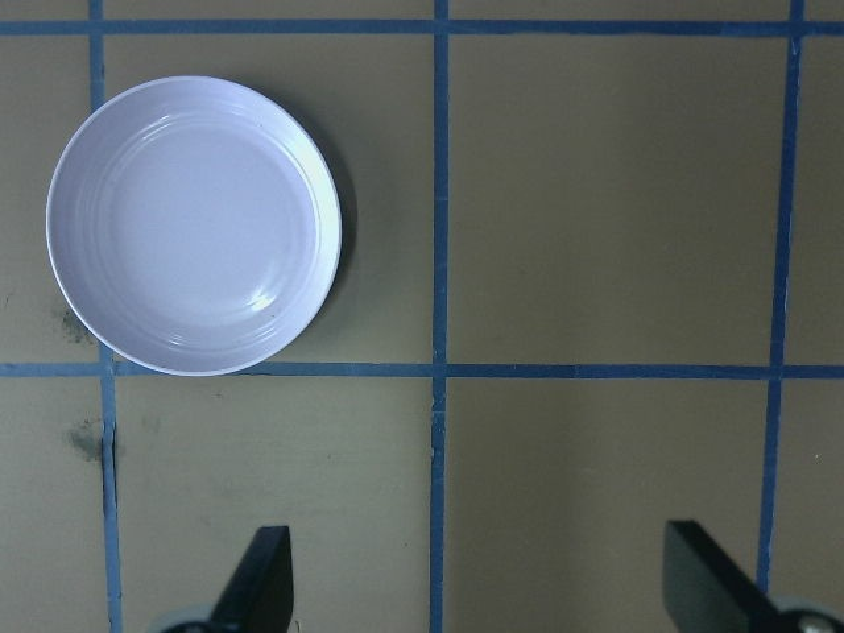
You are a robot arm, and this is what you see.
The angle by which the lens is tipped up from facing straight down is 5°.
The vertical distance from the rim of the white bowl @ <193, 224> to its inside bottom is 1 in.
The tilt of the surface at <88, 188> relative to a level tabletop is 37°.
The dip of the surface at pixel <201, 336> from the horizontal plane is 22°.
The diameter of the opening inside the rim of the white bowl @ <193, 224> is 7 in.
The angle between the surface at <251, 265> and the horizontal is 0°.
